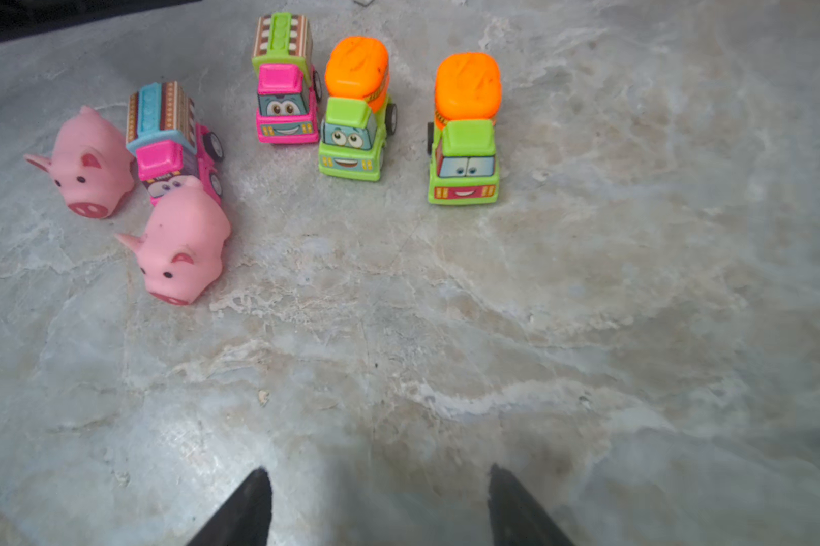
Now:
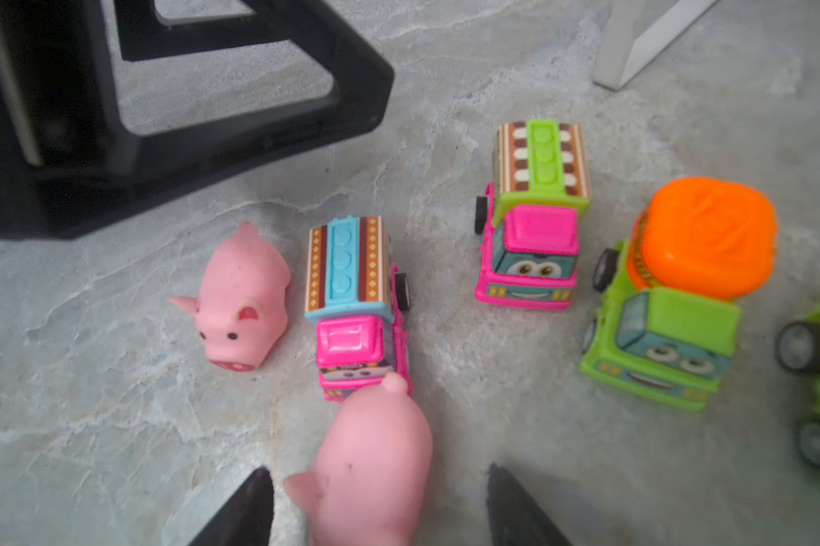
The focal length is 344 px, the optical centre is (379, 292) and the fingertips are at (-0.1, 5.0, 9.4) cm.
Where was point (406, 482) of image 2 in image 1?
[198, 228]
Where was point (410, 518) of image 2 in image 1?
[204, 249]
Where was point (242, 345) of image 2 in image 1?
[91, 188]
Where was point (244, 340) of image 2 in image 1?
[92, 184]
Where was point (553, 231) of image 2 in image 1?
[284, 79]
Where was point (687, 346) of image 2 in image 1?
[343, 127]
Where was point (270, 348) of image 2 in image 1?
[119, 198]
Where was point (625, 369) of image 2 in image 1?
[332, 158]
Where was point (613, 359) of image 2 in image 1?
[325, 153]
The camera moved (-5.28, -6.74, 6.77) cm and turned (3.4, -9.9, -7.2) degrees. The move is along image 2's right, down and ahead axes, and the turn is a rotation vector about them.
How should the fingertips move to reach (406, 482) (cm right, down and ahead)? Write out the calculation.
Match in image 1: (198, 228)
Lens distortion: small
With the camera's turn undone = (198, 228) rotated by (-3.4, 9.9, 7.2) degrees = (277, 236)
Shift in y = 236 - 482 = -246 px
Pixels from centre = 236 - 292 = -56 px
Depth = (focal length * move down - pixels from centre * move ahead) / shift = (344 * (-6.74) - (-56) * 6.77) / (-246) = (-2318.56 - (-379.12)) / (-246) = -1939.44 / (-246) = 7.9 cm
Right of the camera ~ 0.6 cm
Down from the camera ~ 4.1 cm
Offset = (right, down, depth) - fingertips = (0.6, 4.1, 7.9) - (-0.1, 5.0, 9.4) = (0.7, -0.9, -1.5) cm
Is that point where the fingertips would close? maybe
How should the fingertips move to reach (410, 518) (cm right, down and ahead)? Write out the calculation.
Match in image 1: (204, 249)
Lens distortion: small
With the camera's turn undone = (204, 249) rotated by (-3.4, 9.9, 7.2) degrees = (279, 255)
Shift in y = 255 - 518 = -263 px
Pixels from centre = 255 - 292 = -37 px
Depth = (focal length * move down - pixels from centre * move ahead) / shift = (344 * (-6.74) - (-37) * 6.77) / (-263) = (-2318.56 - (-250.49)) / (-263) = -2068.07 / (-263) = 7.9 cm
Right of the camera ~ 0.7 cm
Down from the camera ~ 4.9 cm
Offset = (right, down, depth) - fingertips = (0.7, 4.9, 7.9) - (-0.1, 5.0, 9.4) = (0.8, -0.1, -1.5) cm
Is that point where the fingertips would close? yes
